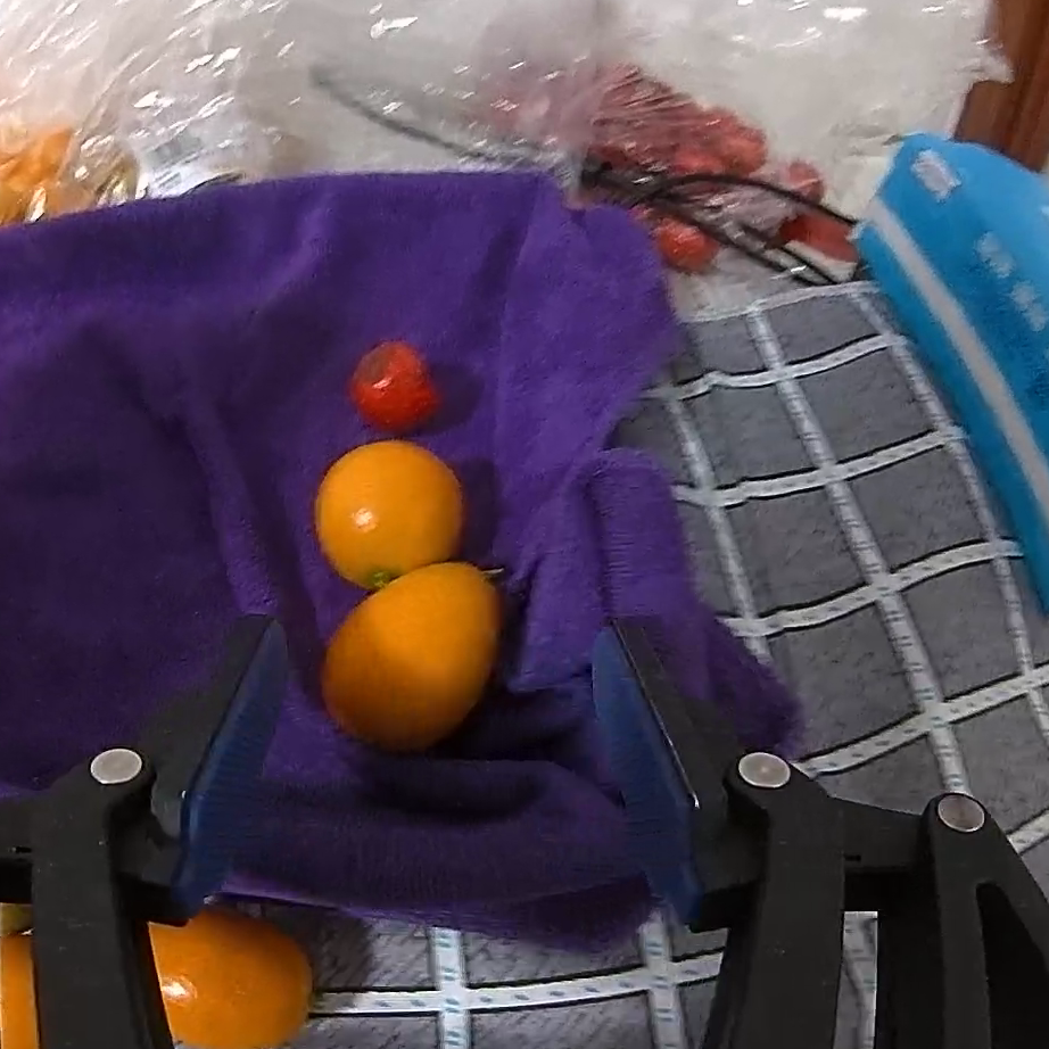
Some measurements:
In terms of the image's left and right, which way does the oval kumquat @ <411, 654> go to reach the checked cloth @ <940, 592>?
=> Right
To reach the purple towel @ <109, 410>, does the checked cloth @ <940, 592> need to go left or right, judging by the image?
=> Left
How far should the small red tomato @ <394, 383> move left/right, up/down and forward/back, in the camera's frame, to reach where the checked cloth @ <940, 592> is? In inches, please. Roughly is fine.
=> Right by 6 in, down by 2 in, back by 1 in
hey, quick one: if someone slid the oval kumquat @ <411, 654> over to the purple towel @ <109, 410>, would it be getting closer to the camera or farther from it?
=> Farther
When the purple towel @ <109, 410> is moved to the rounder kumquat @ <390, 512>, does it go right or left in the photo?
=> Right
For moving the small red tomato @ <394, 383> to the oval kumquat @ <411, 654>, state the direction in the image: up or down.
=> Down
